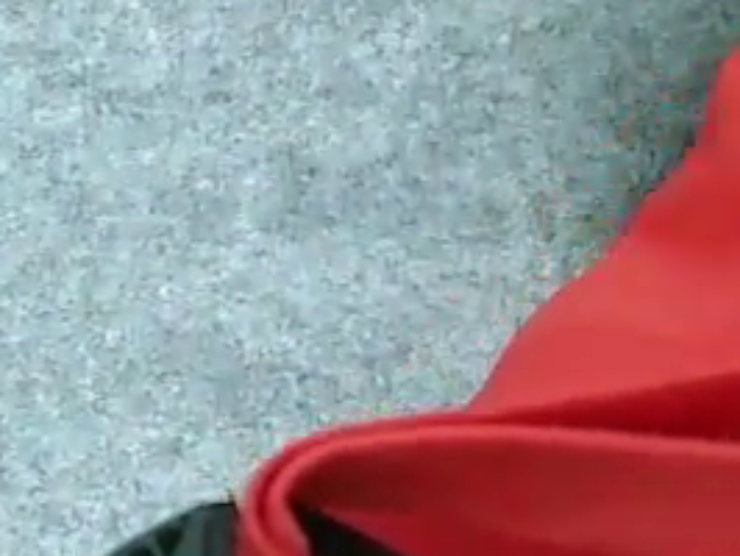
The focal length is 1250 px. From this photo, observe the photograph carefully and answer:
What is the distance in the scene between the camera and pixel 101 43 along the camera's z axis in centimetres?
27.9

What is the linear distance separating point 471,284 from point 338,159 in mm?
39

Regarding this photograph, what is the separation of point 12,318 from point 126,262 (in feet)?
0.099

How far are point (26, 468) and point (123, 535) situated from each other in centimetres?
2.7

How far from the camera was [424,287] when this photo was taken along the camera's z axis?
10.55 inches

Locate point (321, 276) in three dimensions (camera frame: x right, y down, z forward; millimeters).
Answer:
(-11, 0, 271)

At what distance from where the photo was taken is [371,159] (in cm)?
26.9

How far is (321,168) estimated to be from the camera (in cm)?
27.1

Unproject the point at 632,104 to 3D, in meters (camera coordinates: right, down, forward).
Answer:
(0.054, -0.035, 0.261)

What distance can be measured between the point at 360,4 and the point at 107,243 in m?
0.076

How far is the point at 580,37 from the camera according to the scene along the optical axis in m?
0.262

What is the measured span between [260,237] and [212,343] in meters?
0.026

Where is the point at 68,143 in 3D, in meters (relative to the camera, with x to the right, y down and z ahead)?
(-0.067, -0.030, 0.280)

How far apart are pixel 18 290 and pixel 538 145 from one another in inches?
4.72

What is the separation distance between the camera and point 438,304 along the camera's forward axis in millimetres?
268

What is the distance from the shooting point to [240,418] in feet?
0.901

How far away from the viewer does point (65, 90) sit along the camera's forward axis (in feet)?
0.918

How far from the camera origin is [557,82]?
0.263m
